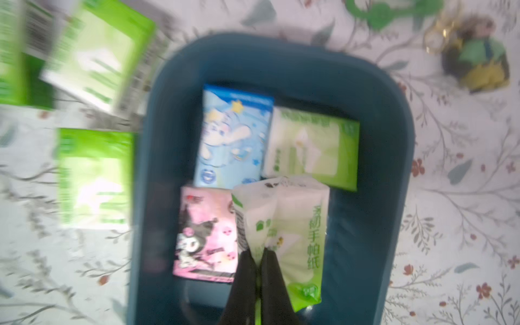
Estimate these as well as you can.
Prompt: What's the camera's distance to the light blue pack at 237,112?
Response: About 13.4 cm.

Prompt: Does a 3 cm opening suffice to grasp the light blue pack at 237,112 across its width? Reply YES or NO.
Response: NO

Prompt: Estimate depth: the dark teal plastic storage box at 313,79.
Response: It's about 13.0 cm away.

